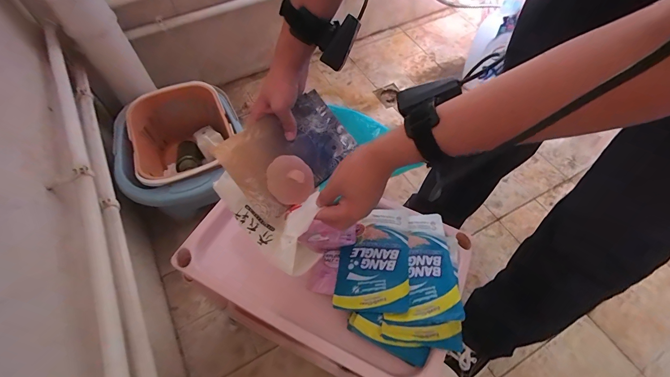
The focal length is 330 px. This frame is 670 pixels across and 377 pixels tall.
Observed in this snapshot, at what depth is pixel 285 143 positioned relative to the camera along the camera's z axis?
1.624 ft

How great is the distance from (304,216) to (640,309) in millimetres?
886

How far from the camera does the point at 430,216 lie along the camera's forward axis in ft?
1.940

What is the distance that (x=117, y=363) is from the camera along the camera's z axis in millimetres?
440

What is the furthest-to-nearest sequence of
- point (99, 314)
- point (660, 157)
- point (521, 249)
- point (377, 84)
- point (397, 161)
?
point (377, 84), point (521, 249), point (99, 314), point (660, 157), point (397, 161)

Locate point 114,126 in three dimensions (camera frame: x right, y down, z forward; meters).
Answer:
(-0.582, -0.164, 0.872)

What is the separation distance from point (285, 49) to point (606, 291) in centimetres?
57.8

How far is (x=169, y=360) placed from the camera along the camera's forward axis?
0.739m

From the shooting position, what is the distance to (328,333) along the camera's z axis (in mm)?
520

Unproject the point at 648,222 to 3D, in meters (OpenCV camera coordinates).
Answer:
(0.407, 0.044, 0.429)

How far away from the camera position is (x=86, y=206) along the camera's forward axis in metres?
0.535

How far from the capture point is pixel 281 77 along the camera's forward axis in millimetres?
445

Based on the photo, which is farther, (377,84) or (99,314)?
(377,84)

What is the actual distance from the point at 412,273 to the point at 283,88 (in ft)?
1.118

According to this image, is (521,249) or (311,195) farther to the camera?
(521,249)

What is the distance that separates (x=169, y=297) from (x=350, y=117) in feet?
2.151

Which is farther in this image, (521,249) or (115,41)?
(115,41)

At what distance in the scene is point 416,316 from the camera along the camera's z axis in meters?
0.485

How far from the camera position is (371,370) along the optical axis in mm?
481

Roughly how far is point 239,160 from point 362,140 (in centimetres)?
19.2

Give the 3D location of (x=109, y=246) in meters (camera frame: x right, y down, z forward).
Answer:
(-0.362, 0.093, 0.530)

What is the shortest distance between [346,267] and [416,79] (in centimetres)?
98.2

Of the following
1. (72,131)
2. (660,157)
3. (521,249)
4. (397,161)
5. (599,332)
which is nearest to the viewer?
(397,161)
